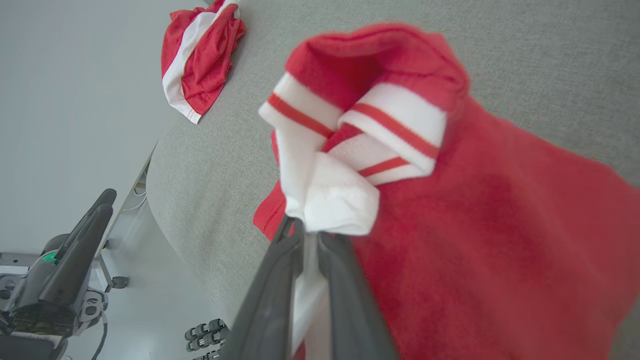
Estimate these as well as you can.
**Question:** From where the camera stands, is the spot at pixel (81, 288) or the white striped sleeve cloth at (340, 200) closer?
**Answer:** The white striped sleeve cloth at (340, 200)

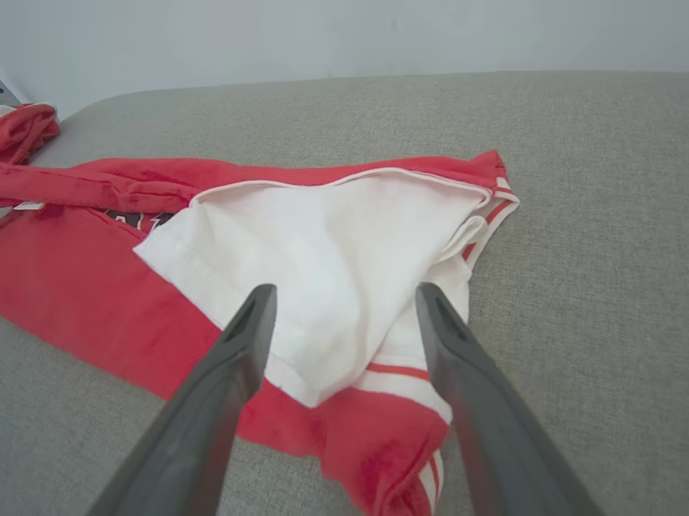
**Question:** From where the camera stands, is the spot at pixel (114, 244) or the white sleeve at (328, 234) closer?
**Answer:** The white sleeve at (328, 234)

